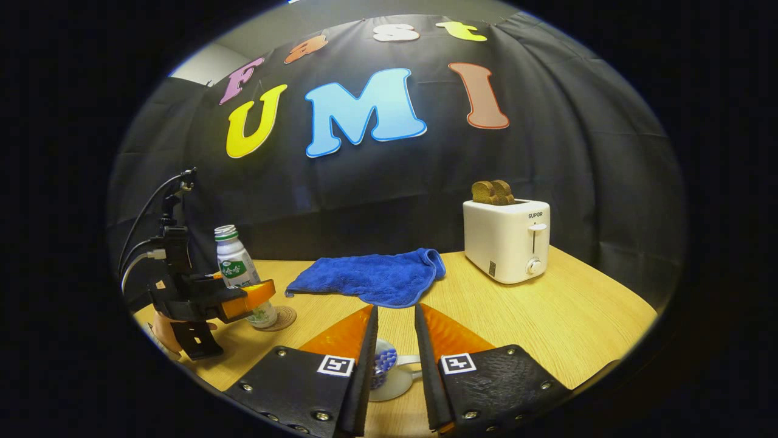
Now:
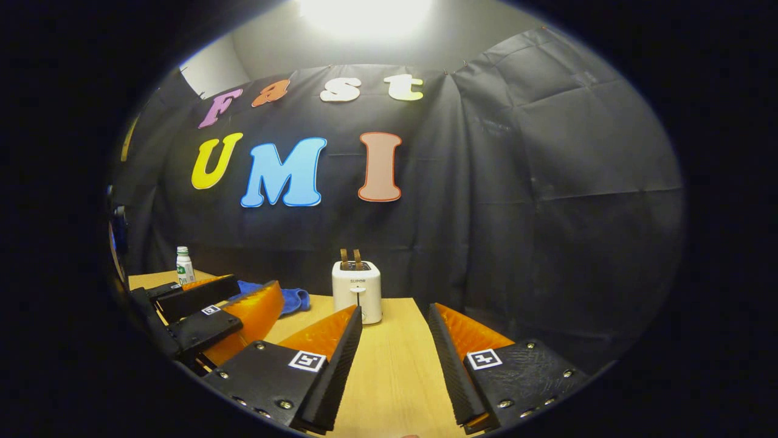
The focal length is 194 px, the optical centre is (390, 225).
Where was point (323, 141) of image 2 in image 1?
[405, 70]
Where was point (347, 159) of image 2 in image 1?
[440, 86]
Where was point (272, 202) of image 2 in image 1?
[356, 141]
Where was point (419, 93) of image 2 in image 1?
[481, 36]
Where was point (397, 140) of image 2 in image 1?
[486, 70]
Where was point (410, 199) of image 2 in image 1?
[518, 128]
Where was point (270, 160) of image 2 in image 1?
[339, 97]
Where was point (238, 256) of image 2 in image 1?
[315, 222]
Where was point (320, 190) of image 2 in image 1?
[421, 118]
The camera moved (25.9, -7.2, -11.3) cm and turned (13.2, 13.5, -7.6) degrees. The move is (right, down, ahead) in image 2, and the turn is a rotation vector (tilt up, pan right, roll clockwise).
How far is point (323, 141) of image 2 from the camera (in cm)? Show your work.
In image 1: (405, 70)
Lens distortion: too large to triangulate
Depth by eye ≈ 68.5 cm
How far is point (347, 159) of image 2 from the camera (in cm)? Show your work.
In image 1: (440, 86)
Lens distortion: too large to triangulate
Depth by eye ≈ 69.5 cm
